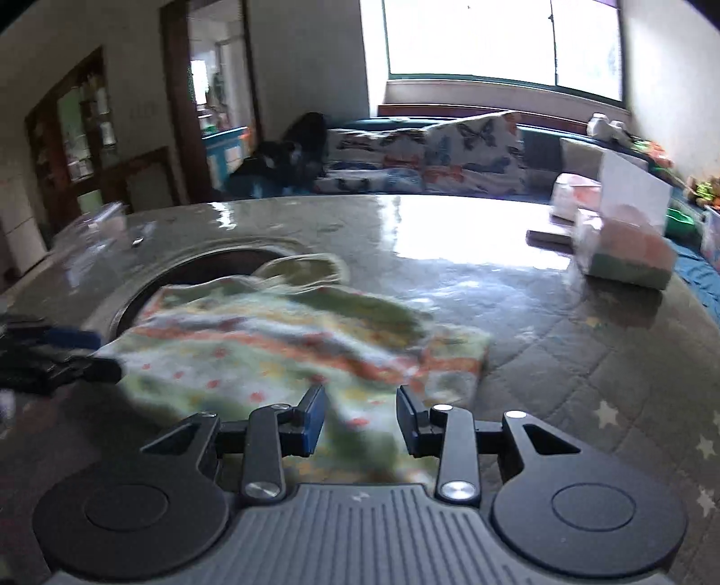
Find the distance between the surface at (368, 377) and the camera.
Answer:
21.1 centimeters or so.
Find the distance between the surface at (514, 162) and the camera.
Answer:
160.1 centimeters or so.
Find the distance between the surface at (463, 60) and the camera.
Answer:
207.3 centimeters or so.
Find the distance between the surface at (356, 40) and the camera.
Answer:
159.4 centimeters or so.
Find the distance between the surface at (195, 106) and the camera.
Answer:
220.7 centimeters or so.
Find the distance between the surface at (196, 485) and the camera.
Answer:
5.3 centimeters or so.
